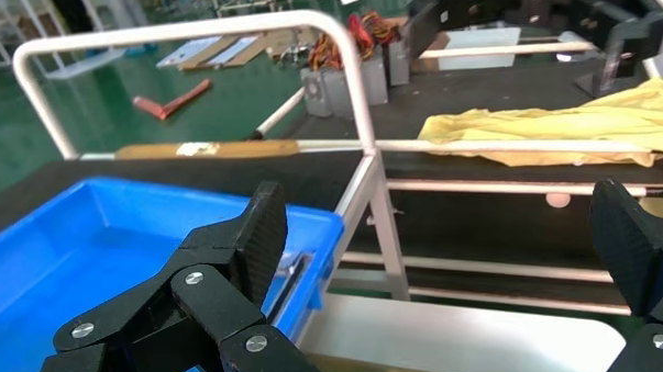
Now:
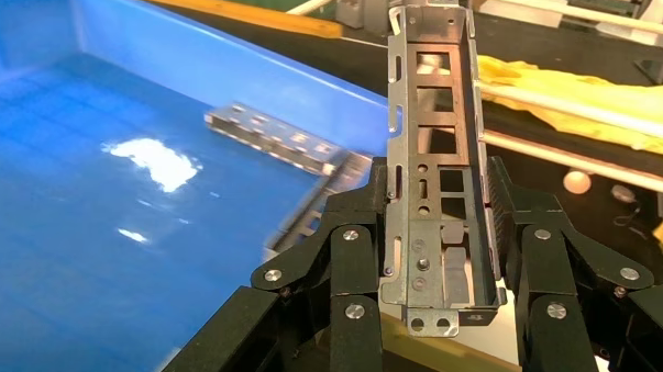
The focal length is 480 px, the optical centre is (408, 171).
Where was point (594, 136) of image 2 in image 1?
[540, 163]
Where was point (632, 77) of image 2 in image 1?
[572, 96]
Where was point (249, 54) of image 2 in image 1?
[220, 204]
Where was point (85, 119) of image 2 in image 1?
[120, 278]
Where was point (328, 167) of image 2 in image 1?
[290, 271]
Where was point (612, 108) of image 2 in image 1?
[548, 136]
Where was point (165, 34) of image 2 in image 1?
[162, 202]
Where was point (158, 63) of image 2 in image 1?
[162, 222]
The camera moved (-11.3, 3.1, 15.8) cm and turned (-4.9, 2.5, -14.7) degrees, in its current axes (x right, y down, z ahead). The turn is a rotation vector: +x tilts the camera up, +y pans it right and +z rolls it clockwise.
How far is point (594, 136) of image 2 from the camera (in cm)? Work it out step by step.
In image 1: (540, 163)
Lens distortion: small
Corrected for the turn = (540, 163) rotated by (4.9, -2.5, 14.7) degrees = (521, 153)
Disparity in x = 521 - 594 = -73 px
Pixels from centre = 521 - 408 = 113 px
Depth = (focal length * move right - pixels from centre * move ahead) / disparity = (480 * (-11.3) - 113 * 15.8) / (-73) = (-5424 - 1785.4) / (-73) = -7209.4 / (-73) = 98.8 cm
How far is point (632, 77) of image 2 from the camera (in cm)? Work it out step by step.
In image 1: (572, 96)
Lens distortion: small
Corrected for the turn = (572, 96) rotated by (4.9, -2.5, 14.7) degrees = (570, 97)
Disparity in x = 570 - 632 = -62 px
Pixels from centre = 570 - 408 = 162 px
Depth = (focal length * move right - pixels from centre * move ahead) / disparity = (480 * (-11.3) - 162 * 15.8) / (-62) = (-5424 - 2559.6) / (-62) = -7983.6 / (-62) = 128.8 cm
